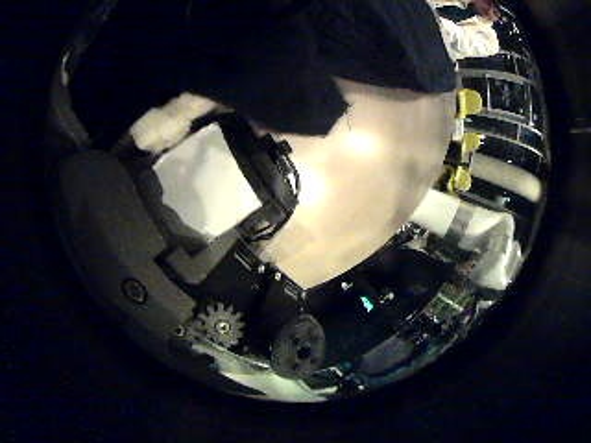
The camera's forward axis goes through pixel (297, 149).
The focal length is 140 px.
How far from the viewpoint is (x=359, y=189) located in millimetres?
98

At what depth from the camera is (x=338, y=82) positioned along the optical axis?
0.076 metres

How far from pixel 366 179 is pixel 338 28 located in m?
0.109

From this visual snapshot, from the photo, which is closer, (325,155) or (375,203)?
(325,155)

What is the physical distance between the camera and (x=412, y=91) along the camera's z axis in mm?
107

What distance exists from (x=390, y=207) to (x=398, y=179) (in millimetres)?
32

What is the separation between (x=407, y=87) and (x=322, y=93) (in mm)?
98

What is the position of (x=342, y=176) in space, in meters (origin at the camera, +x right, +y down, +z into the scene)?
(0.030, 0.018, 0.089)

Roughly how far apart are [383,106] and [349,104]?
34 millimetres

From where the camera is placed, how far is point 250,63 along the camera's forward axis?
58 mm

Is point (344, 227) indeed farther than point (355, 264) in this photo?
No

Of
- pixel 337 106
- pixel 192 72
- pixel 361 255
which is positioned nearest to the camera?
pixel 192 72

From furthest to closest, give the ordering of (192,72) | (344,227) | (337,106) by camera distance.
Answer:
(344,227) → (337,106) → (192,72)

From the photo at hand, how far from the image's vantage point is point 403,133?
10.9cm

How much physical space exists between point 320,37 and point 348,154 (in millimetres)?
74

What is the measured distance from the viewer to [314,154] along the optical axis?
0.079 meters

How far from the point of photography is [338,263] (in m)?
0.112

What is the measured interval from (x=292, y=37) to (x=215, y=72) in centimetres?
4.4

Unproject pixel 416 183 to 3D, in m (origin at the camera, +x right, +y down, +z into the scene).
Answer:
(0.151, 0.044, 0.140)

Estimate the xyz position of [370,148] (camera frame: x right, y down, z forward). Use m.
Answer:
(0.053, -0.001, 0.094)

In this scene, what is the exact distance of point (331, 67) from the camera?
0.239 ft

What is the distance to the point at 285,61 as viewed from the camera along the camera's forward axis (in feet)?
0.208
